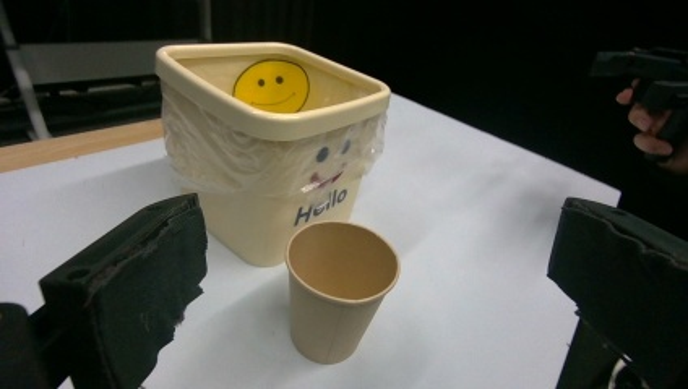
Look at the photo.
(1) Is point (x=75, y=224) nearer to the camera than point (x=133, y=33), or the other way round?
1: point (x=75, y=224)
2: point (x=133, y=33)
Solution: 1
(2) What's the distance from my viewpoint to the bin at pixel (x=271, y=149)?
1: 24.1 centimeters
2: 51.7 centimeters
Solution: 1
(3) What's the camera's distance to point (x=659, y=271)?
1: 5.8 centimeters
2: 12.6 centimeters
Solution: 1
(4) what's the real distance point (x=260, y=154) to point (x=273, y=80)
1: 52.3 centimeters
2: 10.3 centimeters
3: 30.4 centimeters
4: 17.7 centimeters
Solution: 4
